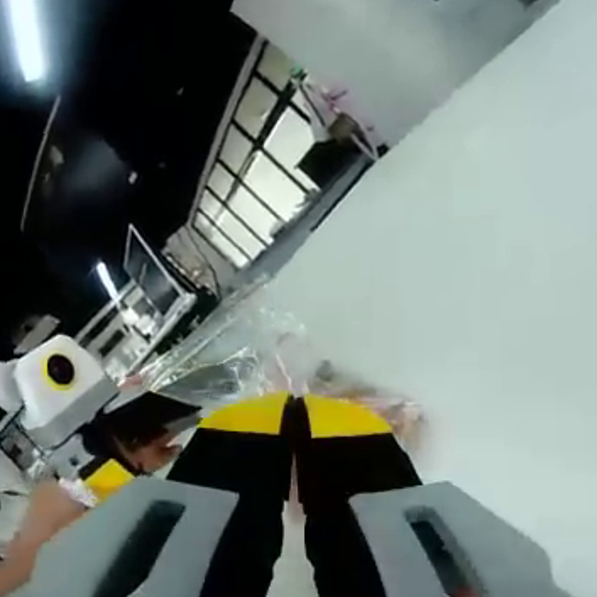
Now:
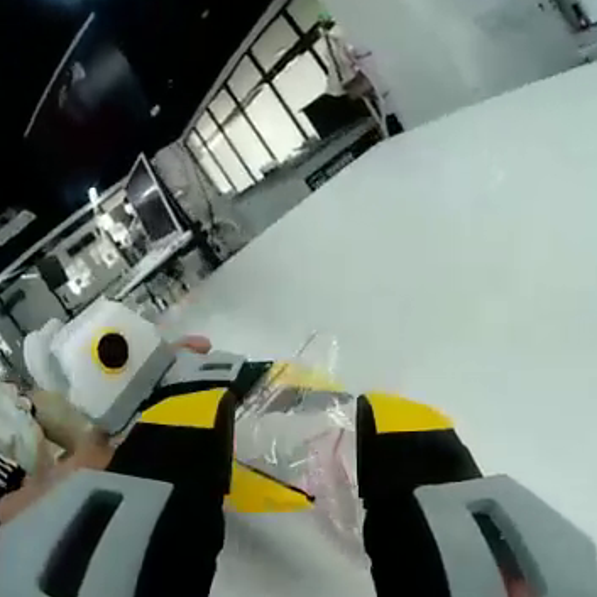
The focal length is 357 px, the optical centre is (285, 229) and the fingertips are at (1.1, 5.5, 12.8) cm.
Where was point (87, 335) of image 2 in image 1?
[37, 356]
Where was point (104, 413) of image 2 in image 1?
[49, 422]
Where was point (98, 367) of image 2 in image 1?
[49, 383]
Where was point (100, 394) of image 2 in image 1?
[48, 406]
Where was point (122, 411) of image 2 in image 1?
[68, 423]
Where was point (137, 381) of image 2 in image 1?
[85, 400]
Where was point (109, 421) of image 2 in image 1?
[52, 431]
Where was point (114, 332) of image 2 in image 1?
[60, 354]
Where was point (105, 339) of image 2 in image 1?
[53, 359]
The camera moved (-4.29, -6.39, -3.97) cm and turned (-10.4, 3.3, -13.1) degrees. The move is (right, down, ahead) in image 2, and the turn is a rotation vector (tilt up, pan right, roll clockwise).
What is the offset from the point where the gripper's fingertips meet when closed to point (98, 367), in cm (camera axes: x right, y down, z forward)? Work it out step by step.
Same point in image 1: (49, 383)
Lens distortion: large, but it mostly cancels out here
Without the rotation = (49, 383) rotated by (10.4, -3.3, 13.1) degrees = (9, 258)
Shift in y = 258 − 367 = -109 px
Pixels from centre = 258 − 229 = 29 px
Depth = (focal length × move down − pixels from centre × move ahead) / shift = (357 × (-6.39) − 29 × (-3.97)) / (-109) = (-2281.23 − (-115.13)) / (-109) = -2166.1 / (-109) = 19.9 cm
Right of the camera ≈ -12.3 cm
Down from the camera ≈ 9.0 cm
From the fingertips = (right, down, depth) − fingertips = (-12.3, 9.0, 19.9) − (1.1, 5.5, 12.8) = (-13.4, 3.5, 7.1) cm
Would closing now pinch that exact spot? no
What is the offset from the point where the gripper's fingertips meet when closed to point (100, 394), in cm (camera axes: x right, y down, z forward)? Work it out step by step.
Same point in image 1: (48, 406)
Lens distortion: large, but it mostly cancels out here
Without the rotation = (48, 406) rotated by (10.4, -3.3, 13.1) degrees = (5, 279)
Shift in y = 279 − 394 = -115 px
Pixels from centre = 279 − 229 = 50 px
Depth = (focal length × move down − pixels from centre × move ahead) / shift = (357 × (-6.39) − 50 × (-3.97)) / (-115) = (-2281.23 − (-198.5)) / (-115) = -2082.73 / (-115) = 18.1 cm
Right of the camera ≈ -11.4 cm
Down from the camera ≈ 10.2 cm
From the fingertips = (right, down, depth) − fingertips = (-11.4, 10.2, 18.1) − (1.1, 5.5, 12.8) = (-12.5, 4.7, 5.3) cm
Would closing now pinch that exact spot? no
